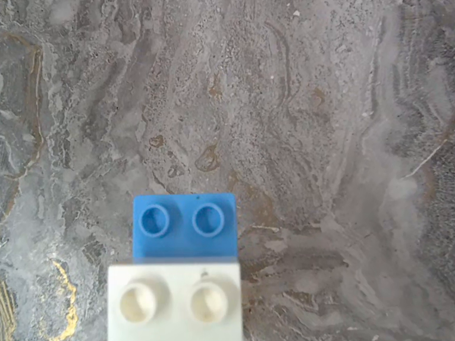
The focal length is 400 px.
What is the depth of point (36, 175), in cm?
25.5
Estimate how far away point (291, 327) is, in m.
0.217
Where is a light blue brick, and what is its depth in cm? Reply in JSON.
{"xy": [184, 223], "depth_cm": 11.1}
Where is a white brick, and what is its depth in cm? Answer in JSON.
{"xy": [175, 303], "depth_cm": 9.4}
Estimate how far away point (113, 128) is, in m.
0.253
